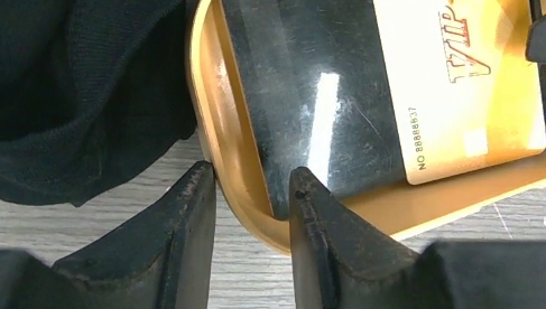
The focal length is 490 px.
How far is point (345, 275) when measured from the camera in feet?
0.21

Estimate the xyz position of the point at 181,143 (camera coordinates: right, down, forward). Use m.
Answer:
(-0.033, -0.004, 0.175)

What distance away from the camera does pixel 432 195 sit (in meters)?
0.18

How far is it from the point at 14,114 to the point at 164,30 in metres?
0.05

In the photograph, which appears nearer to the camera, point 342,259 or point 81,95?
point 342,259

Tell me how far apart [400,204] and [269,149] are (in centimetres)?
5.1

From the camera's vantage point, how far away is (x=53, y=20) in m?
0.12

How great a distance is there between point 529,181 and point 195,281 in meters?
0.13

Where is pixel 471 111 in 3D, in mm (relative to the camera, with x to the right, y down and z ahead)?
(72, -16, 177)

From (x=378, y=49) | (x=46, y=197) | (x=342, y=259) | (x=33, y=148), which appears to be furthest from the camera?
(x=378, y=49)

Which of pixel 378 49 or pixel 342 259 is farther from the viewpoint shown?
pixel 378 49

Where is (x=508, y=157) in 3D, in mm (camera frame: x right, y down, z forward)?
(88, 1, 183)

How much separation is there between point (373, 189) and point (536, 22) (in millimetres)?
78

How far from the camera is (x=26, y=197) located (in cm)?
13.3

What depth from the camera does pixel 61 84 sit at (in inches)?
4.96

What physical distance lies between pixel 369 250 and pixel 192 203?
4.3 cm

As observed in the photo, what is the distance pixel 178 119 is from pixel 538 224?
0.18 m

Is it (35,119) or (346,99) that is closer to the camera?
(35,119)

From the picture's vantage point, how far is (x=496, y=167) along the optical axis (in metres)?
0.19

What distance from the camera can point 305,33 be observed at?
6.32 inches

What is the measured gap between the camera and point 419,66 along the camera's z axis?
6.69 inches

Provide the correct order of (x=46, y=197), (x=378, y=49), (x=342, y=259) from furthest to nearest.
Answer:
(x=378, y=49) → (x=46, y=197) → (x=342, y=259)

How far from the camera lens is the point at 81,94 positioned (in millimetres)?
117
